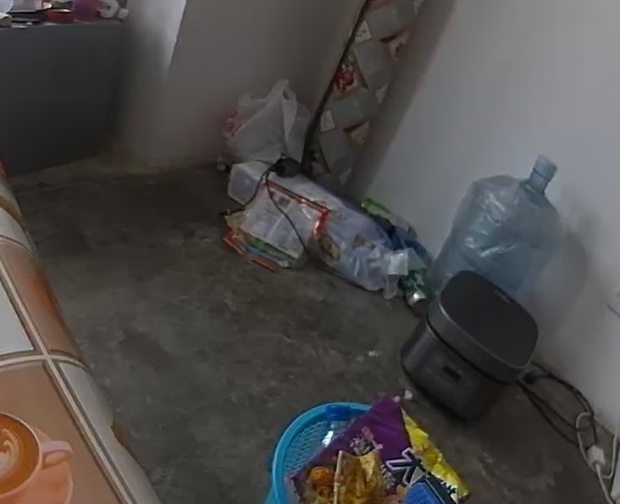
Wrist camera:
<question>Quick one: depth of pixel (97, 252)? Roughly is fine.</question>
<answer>Around 1.0 m.</answer>
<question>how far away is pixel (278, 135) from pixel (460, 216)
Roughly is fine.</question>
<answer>Around 0.6 m.</answer>
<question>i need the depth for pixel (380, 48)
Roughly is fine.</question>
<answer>Around 1.4 m.</answer>
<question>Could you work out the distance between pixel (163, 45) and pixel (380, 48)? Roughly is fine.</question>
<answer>Around 0.6 m.</answer>
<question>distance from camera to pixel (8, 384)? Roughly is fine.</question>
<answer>Around 0.2 m.</answer>
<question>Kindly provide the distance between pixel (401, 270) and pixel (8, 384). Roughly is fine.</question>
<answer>Around 1.2 m.</answer>
